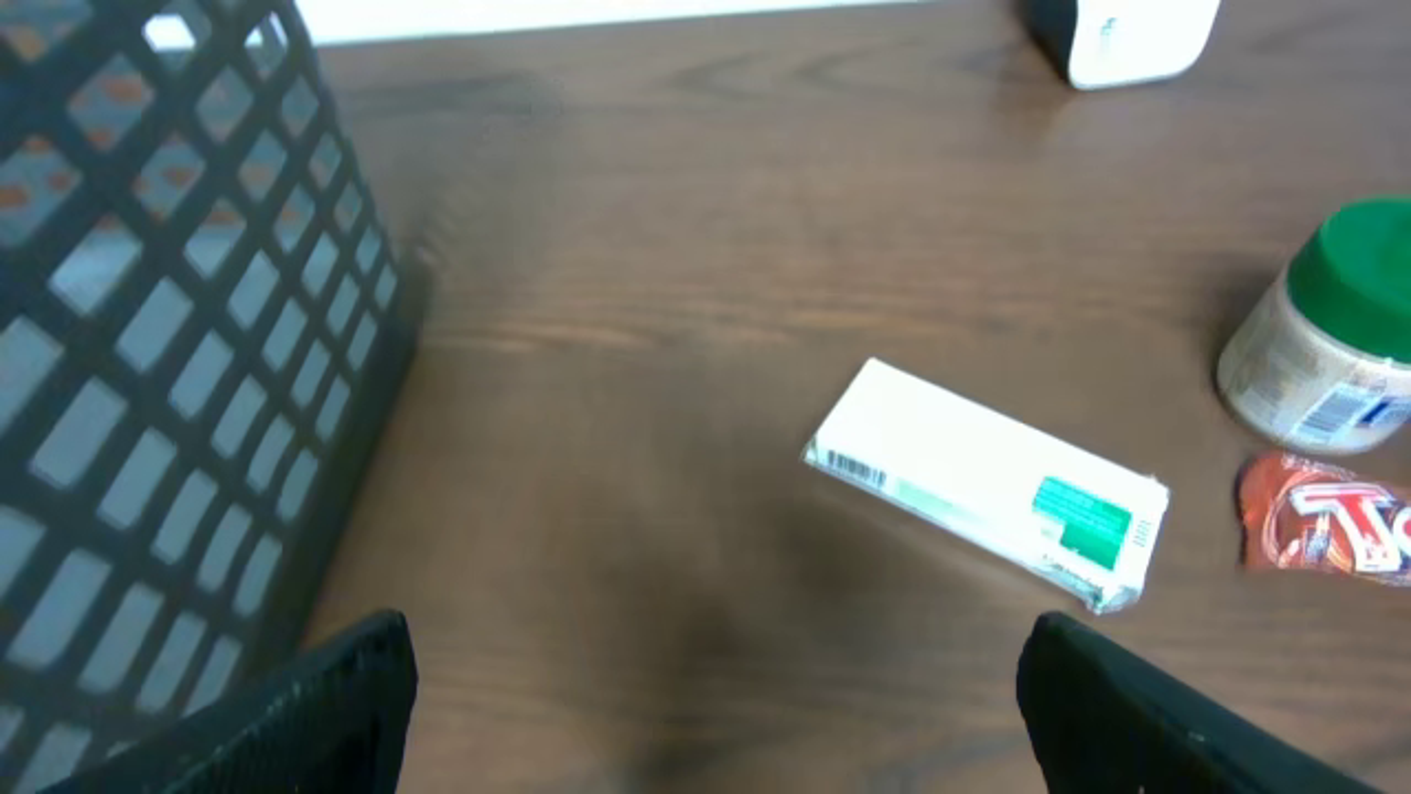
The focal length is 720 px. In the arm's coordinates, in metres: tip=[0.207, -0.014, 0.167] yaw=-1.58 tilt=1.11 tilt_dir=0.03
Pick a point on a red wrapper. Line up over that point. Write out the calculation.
Red wrapper: pixel (1326, 517)
Going straight down, the gripper lands: below the image
Offset right in the image ≈ 0.221 m
Offset up in the image ≈ 0.096 m
Image right, in the arm's axes = (cos(yaw), sin(yaw)) = (cos(-1.58), sin(-1.58)) = (-0.009, -1.000)
Image up, in the arm's axes = (-sin(yaw), cos(yaw)) = (1.000, -0.009)
Move = offset right * image right + offset up * image up = 0.221 * (-0.009, -1.000) + 0.096 * (1.000, -0.009) = (0.094, -0.222) m
New position = tip + move = (0.207, -0.014) + (0.094, -0.222) = (0.301, -0.236) m
Length of the move = sqrt(0.094^2 + (-0.222)^2) = 0.241 m
Already lined up (within 0.02 m)? 0.241 >= 0.02, so no
